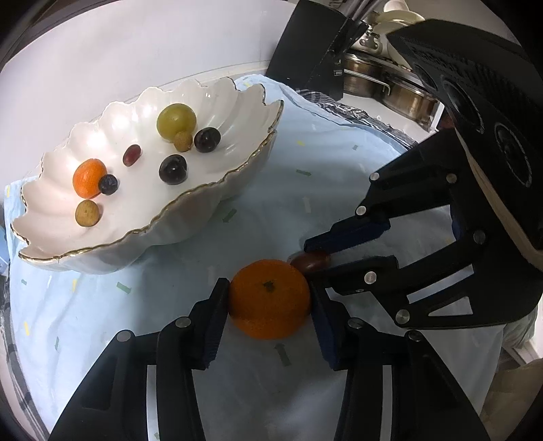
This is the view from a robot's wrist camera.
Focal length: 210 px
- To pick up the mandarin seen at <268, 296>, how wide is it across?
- For the mandarin seen at <268, 296>, the width is 0.042 m.
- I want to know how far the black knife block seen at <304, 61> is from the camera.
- The distance between the lens and the black knife block seen at <304, 61> is 0.306 m.
